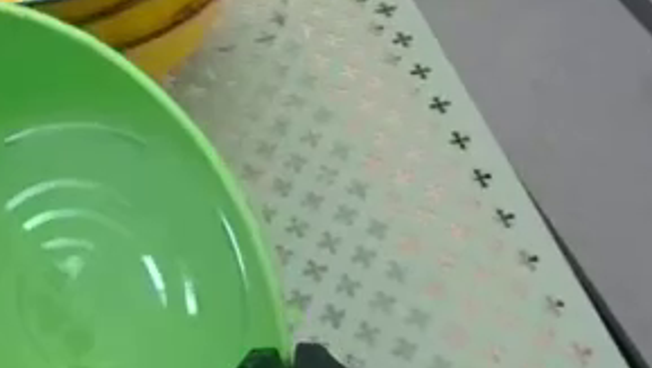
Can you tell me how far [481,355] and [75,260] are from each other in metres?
0.128

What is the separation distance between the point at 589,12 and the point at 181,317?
6.624 feet

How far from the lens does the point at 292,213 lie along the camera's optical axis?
0.774ft

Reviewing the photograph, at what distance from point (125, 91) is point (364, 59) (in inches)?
6.35

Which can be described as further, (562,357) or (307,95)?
(307,95)

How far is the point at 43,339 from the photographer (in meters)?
0.146

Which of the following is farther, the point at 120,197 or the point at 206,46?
the point at 206,46

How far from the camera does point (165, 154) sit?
137 millimetres

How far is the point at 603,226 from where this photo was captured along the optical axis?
64.42 inches

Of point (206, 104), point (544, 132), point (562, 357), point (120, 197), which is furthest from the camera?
point (544, 132)

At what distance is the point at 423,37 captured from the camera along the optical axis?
11.28 inches

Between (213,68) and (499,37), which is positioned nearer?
(213,68)

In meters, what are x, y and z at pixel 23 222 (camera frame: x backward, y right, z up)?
(-0.147, -0.065, -0.008)

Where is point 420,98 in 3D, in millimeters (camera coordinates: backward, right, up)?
(-269, 32, 30)

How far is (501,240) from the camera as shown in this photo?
0.241 meters

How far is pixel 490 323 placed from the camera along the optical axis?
0.741 feet

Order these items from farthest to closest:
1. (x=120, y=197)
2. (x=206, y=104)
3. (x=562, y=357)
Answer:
1. (x=206, y=104)
2. (x=562, y=357)
3. (x=120, y=197)

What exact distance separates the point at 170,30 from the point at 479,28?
177.2cm

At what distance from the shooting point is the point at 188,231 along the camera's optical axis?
0.139 m

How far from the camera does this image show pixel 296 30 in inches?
11.10

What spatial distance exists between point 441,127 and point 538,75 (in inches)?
65.80

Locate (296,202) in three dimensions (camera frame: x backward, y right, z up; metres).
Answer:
(-0.238, -0.010, -0.006)
